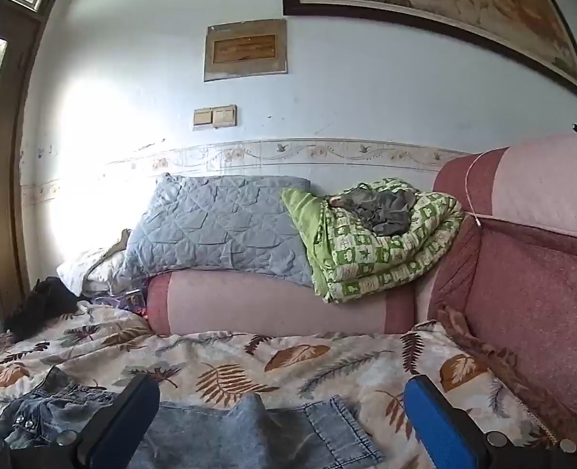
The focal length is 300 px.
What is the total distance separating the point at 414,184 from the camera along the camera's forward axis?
104.5cm

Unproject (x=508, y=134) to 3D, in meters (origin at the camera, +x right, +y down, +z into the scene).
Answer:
(0.977, -0.506, 1.009)

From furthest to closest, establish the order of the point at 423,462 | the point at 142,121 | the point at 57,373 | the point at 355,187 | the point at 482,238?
the point at 142,121 → the point at 355,187 → the point at 482,238 → the point at 57,373 → the point at 423,462

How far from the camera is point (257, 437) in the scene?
0.319m

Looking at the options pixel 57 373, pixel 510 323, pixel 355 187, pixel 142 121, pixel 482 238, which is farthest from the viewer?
pixel 142 121

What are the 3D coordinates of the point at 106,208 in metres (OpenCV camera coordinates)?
(-0.763, -0.144, 1.084)

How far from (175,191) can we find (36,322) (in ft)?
2.142

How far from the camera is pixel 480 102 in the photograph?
1.000m

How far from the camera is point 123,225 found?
3.555 feet

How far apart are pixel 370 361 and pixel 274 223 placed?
1.447 feet

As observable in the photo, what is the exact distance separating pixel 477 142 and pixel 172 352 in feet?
4.402

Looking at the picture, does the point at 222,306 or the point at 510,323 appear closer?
the point at 510,323

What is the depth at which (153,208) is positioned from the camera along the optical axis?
897 mm

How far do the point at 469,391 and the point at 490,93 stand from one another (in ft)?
4.074

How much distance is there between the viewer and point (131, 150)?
1069 millimetres

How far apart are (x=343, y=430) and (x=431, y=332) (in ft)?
1.465

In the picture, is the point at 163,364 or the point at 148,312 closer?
the point at 163,364

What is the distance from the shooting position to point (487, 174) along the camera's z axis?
655 millimetres

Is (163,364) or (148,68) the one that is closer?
(163,364)

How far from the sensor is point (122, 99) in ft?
3.471

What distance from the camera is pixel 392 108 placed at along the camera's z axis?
3.369 feet

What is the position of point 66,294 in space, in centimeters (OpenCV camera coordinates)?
(-76.2, 16.8, 78.8)

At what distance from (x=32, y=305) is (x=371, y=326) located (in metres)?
1.075
